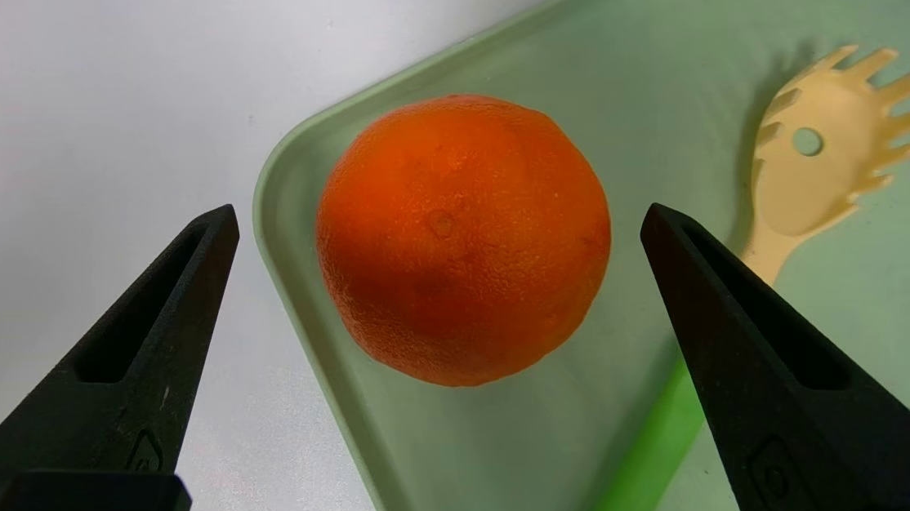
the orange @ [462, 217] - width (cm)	6.5
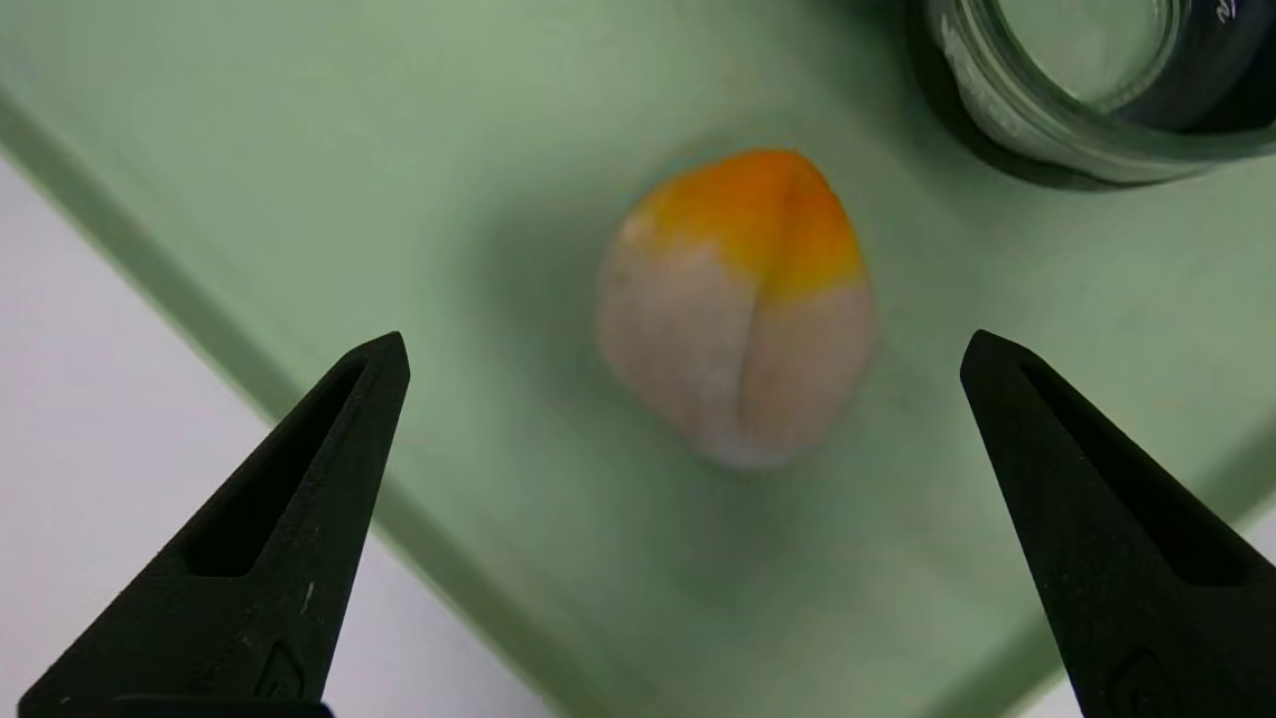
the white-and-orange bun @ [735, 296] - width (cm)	5.6
